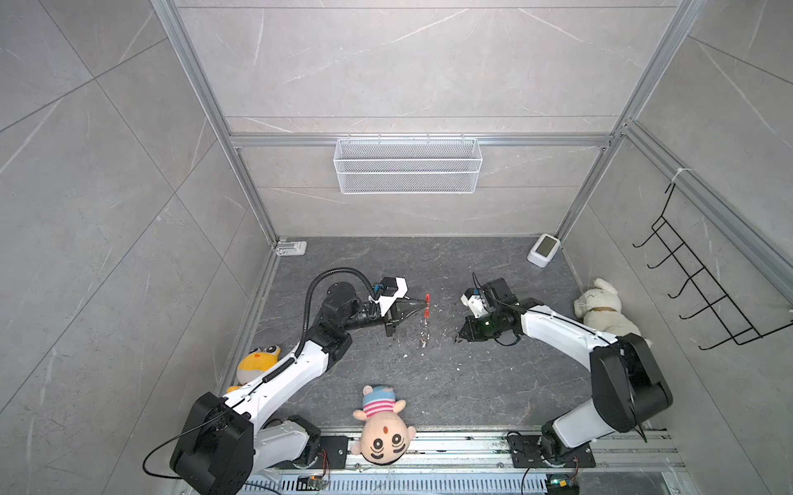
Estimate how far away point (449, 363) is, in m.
0.90
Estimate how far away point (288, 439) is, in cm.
58.6
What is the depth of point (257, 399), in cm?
44.9
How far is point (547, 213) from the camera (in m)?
1.19
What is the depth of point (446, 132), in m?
0.94
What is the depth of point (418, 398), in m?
0.83
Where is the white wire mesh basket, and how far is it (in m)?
(455, 171), 0.899 m
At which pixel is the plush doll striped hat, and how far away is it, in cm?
(386, 436), 70.1 cm
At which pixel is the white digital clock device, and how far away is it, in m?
(547, 246), 1.149 m
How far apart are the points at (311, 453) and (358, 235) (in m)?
0.80
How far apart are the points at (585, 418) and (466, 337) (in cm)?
31.2
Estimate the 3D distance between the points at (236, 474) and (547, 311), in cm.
60.0
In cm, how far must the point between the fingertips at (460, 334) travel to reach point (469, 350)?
7.2
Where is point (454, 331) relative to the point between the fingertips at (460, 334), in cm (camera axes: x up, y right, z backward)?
-0.8, -0.5, -7.2
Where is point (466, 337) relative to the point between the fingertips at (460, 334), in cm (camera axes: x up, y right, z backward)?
1.5, 0.0, 9.2
